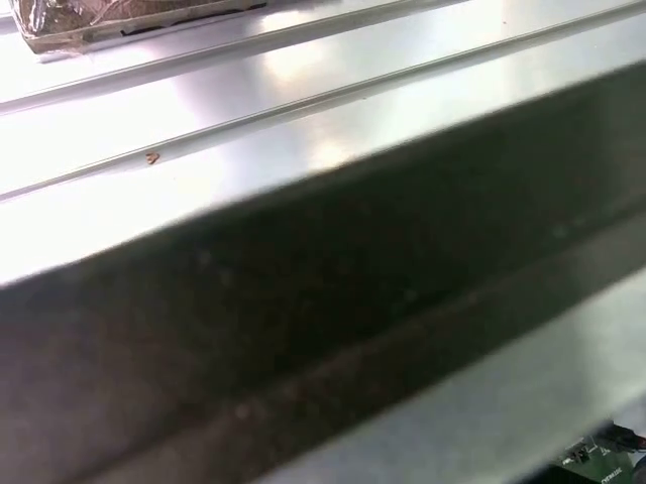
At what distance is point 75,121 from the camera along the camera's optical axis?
182 millimetres

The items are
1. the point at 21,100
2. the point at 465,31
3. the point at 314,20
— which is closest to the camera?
the point at 21,100

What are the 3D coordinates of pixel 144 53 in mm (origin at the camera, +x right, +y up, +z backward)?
(-85, 93, -192)

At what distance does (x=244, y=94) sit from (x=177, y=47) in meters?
0.04

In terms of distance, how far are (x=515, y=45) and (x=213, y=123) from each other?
0.19 m

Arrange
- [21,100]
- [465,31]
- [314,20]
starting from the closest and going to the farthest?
[21,100]
[314,20]
[465,31]

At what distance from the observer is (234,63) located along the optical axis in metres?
0.20

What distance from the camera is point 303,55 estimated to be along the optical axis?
0.21 meters

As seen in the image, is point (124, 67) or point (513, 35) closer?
point (124, 67)

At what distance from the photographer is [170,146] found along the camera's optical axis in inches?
7.53

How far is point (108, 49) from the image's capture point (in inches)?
7.37

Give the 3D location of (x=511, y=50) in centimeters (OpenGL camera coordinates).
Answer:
(11.7, 12.0, -24.3)

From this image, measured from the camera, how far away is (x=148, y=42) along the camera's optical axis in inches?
7.58

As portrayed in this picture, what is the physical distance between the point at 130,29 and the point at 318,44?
3.64 inches

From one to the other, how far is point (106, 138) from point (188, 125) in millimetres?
37

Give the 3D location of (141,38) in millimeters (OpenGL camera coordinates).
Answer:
(-86, 100, -192)

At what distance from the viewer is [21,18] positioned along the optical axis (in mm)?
174

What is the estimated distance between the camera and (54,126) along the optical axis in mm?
180

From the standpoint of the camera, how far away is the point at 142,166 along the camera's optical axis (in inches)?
7.37

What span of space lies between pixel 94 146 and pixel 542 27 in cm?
26.8

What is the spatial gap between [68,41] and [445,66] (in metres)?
0.19

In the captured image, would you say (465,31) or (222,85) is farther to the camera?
(465,31)
